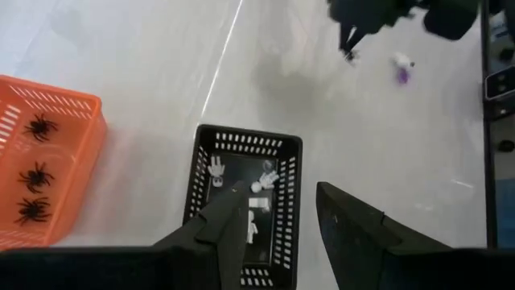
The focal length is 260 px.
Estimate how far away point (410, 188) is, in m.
0.35
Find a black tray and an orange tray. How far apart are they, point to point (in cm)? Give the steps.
Black tray: pixel (251, 150), depth ≈ 30.7 cm
Orange tray: pixel (38, 200), depth ≈ 26.9 cm
Gap across the image ≈ 22.8 cm
Depth gap = 30.7 - 26.9 = 3.8 cm
Total distance = √(gap across the image² + depth gap²) = √(22.8² + 3.8²) = 23.1 cm
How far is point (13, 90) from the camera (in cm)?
25.7
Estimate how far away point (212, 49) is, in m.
0.35
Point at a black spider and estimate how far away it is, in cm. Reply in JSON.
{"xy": [36, 180], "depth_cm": 27.3}
